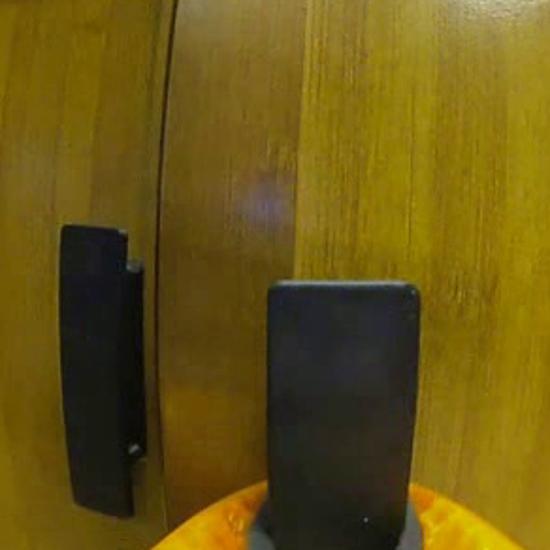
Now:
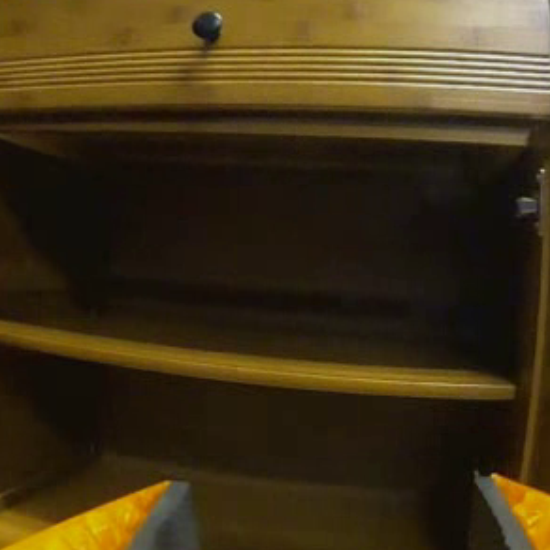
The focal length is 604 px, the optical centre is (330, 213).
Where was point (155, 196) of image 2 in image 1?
hidden
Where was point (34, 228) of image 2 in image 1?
hidden
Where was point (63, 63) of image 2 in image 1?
out of view
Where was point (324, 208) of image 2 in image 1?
hidden
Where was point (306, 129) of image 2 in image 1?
out of view
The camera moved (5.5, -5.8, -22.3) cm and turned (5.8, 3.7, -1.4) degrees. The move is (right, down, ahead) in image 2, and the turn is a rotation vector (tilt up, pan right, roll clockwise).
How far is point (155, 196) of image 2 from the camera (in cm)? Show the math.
Match in image 1: hidden, so can't triangulate
Estimated depth ≈ 86.3 cm
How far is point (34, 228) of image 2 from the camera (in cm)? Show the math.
Match in image 1: hidden, so can't triangulate
Estimated depth ≈ 65.5 cm
